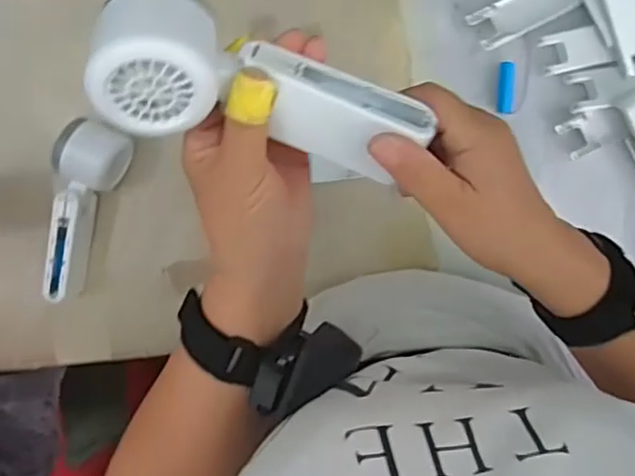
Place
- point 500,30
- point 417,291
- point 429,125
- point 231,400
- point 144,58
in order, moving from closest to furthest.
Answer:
point 144,58 → point 429,125 → point 231,400 → point 417,291 → point 500,30

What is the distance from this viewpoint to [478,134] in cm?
30.7

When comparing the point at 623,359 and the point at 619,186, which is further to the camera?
the point at 619,186

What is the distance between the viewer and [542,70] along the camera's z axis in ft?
1.85

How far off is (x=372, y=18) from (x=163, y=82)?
358 mm

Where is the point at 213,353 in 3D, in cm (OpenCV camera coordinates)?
(-5.4, 5.8, 34.8)

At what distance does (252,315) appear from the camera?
0.34 meters

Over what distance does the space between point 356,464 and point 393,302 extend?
0.820 ft

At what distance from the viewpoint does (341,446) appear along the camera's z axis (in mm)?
272

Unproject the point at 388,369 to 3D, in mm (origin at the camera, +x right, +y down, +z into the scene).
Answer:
(39, 66, 341)

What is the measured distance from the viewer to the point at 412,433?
0.28 metres

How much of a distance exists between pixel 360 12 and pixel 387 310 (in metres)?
0.28

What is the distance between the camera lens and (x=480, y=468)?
0.866 ft

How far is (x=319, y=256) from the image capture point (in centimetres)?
61.0

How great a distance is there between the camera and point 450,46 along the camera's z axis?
22.37 inches

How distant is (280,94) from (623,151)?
0.40 metres

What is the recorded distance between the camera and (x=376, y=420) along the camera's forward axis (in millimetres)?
280

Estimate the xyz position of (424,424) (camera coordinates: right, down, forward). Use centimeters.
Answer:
(4.7, 7.7, 28.0)

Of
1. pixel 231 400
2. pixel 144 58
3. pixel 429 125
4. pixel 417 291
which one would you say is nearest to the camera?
pixel 144 58

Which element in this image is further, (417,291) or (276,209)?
(417,291)

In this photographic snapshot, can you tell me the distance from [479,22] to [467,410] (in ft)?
1.31

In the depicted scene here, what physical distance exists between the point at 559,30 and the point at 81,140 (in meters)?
0.46

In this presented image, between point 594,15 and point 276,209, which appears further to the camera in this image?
point 594,15
